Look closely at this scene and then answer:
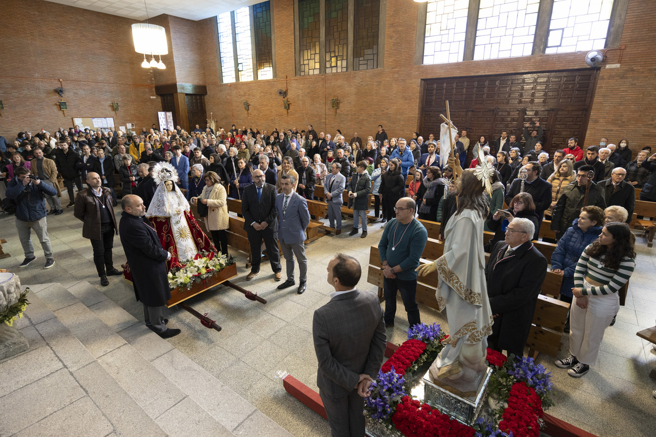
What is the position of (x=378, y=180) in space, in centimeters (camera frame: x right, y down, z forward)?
(117, -88, 753)

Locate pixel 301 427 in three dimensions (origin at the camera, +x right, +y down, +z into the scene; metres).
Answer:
(-0.22, 1.74, 2.71)

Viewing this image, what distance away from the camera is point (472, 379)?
2.37 m

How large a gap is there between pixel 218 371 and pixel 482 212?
115 inches

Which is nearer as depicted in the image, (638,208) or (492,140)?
(638,208)

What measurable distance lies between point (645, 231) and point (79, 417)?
930 centimetres

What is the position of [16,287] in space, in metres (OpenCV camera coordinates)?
(-3.00, 0.66, 3.13)

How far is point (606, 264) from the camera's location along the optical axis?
113 inches

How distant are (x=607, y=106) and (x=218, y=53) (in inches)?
746

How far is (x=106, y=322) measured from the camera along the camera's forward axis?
4.02 m

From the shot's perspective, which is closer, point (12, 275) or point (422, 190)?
point (12, 275)

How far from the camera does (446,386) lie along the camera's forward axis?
242cm

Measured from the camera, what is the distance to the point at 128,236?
10.9 ft

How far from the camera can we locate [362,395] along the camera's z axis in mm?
2020

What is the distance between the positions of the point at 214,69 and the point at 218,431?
70.1ft

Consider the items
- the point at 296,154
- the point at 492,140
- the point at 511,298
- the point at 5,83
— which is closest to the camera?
the point at 511,298

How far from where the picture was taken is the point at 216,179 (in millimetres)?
5203

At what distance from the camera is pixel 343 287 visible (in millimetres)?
1950

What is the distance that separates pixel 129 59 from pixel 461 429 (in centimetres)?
2377

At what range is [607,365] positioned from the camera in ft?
10.9

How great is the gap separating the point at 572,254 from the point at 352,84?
12.8 m

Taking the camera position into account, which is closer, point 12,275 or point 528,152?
point 12,275

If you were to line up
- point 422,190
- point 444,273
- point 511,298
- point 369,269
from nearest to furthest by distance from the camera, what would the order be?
point 444,273, point 511,298, point 369,269, point 422,190
